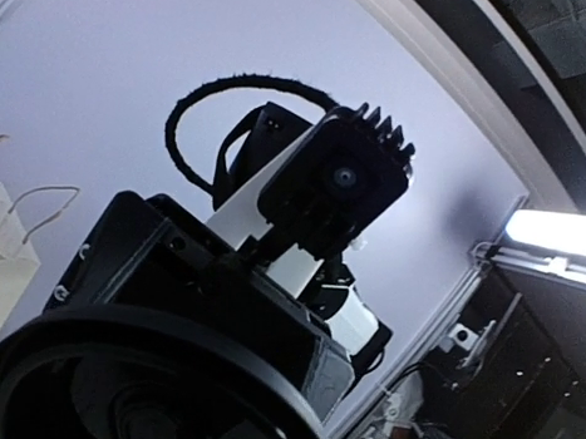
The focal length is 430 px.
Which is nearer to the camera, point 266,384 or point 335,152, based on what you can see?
point 266,384

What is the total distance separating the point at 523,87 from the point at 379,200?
2635 millimetres

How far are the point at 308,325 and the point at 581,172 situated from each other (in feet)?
9.553

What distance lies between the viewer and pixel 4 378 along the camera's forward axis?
7.4 centimetres

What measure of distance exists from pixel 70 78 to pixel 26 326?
0.711m

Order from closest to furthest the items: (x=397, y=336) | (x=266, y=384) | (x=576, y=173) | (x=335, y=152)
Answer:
(x=266, y=384)
(x=335, y=152)
(x=397, y=336)
(x=576, y=173)

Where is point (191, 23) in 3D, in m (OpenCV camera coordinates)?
(-0.175, -0.348, 0.688)

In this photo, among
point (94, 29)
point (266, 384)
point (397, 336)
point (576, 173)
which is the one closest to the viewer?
point (266, 384)

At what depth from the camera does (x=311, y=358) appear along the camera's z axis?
152 mm

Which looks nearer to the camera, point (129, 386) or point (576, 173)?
point (129, 386)

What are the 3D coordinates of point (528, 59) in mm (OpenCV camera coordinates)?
(1213, -833, 1877)

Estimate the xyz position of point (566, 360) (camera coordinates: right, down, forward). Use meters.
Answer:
(2.736, 1.347, 3.497)

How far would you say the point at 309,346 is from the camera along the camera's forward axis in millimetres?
159

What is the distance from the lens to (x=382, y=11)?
217.4 cm

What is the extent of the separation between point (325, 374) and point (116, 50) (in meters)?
0.694

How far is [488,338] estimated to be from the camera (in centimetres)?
76.6

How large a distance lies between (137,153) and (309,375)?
24.34 inches

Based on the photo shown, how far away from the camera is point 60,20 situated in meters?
0.631

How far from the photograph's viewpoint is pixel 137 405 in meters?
0.086

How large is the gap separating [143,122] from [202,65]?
0.140 meters

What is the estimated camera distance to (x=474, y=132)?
2.722 feet

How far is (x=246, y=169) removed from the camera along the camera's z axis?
23.0 centimetres

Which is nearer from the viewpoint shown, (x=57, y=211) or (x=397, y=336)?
(x=57, y=211)
